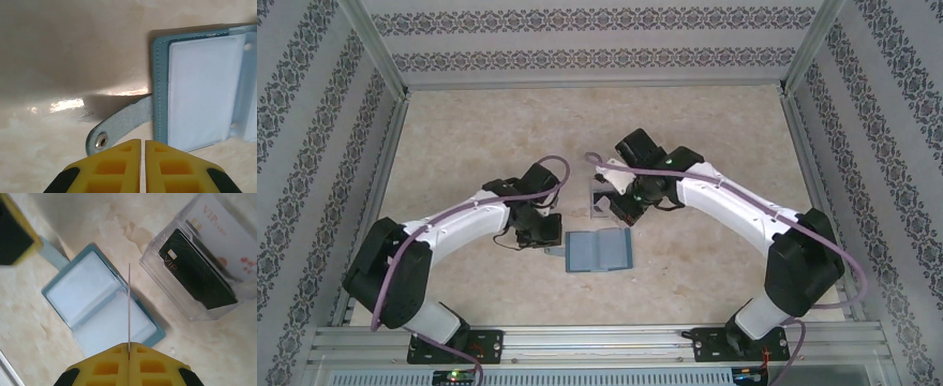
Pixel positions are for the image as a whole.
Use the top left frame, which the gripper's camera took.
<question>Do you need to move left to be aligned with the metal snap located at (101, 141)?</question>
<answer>Yes.</answer>
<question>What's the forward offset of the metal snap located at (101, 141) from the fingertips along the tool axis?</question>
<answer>~2.3 cm.</answer>
